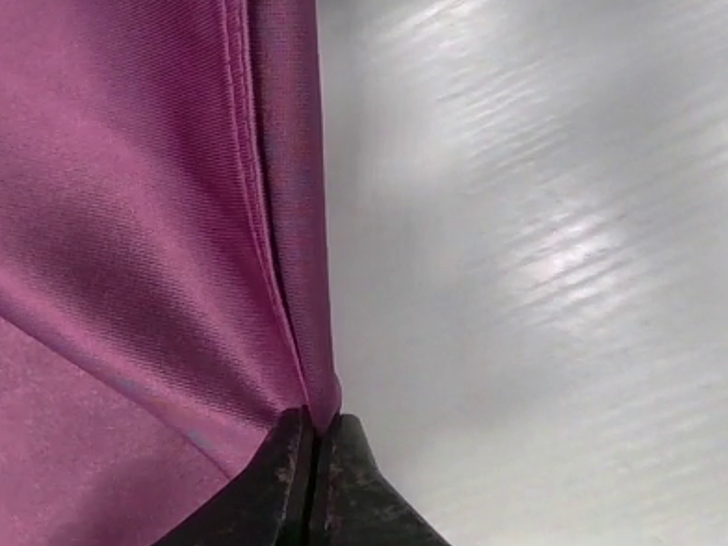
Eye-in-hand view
Q1. Is it more than 20 cm from the camera to the spot at pixel x=56, y=240?
A1. no

Q2. Is it more than 30 cm from the camera to the spot at pixel x=441, y=251?
A2. no

Q3. Is it more than 40 cm from the camera to the spot at pixel x=322, y=262?
A3. no

Q4. Is it more than 18 cm from the camera to the spot at pixel x=192, y=520?
A4. no

